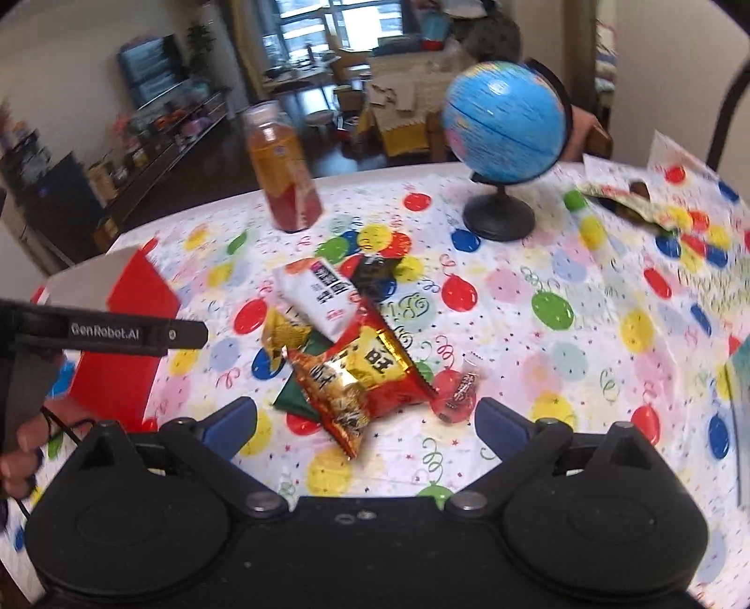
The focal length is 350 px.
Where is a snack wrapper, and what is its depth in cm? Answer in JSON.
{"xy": [365, 375], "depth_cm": 25.4}
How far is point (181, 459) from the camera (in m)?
0.068
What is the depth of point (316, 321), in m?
0.318
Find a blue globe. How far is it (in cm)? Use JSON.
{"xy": [504, 117], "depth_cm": 26.9}
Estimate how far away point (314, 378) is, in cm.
25.8
